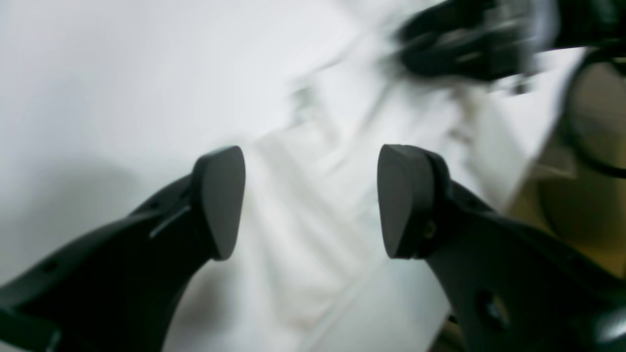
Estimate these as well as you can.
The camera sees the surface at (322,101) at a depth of 25 cm.
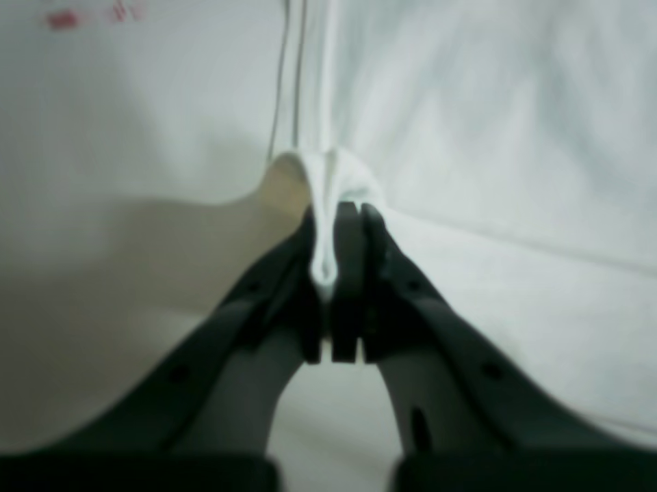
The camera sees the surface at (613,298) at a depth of 17 cm.
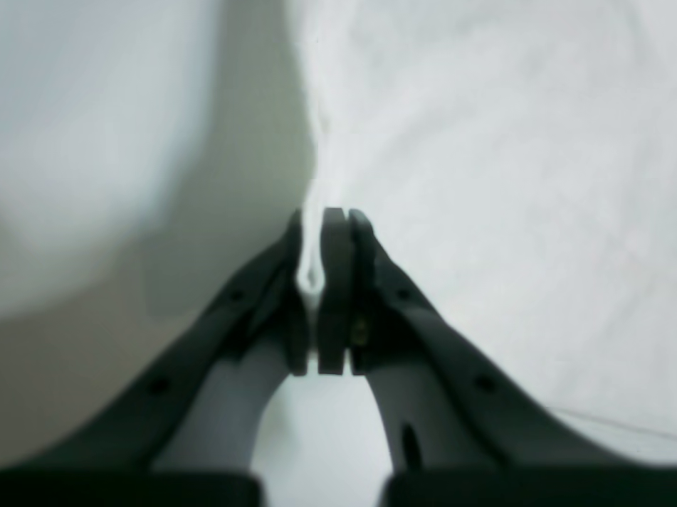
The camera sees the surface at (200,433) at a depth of 6 cm.
